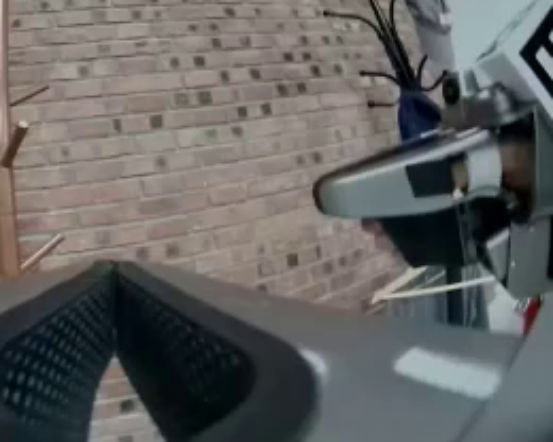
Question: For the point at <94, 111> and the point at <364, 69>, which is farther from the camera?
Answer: point at <364, 69>

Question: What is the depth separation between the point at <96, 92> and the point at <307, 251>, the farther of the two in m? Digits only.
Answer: 0.383

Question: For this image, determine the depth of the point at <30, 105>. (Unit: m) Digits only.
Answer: 0.613

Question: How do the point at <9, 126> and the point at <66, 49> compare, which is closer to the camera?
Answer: point at <9, 126>

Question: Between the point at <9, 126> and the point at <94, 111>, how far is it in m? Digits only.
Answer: 0.385

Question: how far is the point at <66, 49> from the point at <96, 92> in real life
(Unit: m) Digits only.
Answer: 0.161

